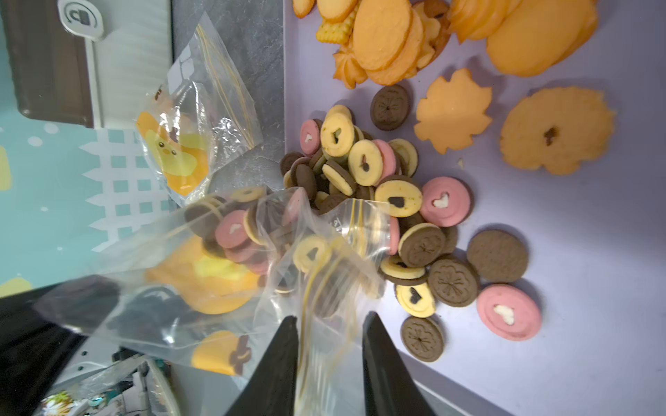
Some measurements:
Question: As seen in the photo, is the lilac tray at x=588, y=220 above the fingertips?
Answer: Yes.

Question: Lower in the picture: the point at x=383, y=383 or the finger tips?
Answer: In the picture, the point at x=383, y=383 appears lower than the finger tips.

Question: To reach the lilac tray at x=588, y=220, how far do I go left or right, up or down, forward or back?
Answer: Roughly 13.1 centimetres right, 2.7 centimetres up and 4.0 centimetres forward.

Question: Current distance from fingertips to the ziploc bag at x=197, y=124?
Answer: Approximately 34.4 centimetres.

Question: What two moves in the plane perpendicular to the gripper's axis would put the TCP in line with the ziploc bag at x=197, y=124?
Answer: The alignment correction needed for the ziploc bag at x=197, y=124 in the gripper's frame is 19.0 centimetres left and 2.9 centimetres up.

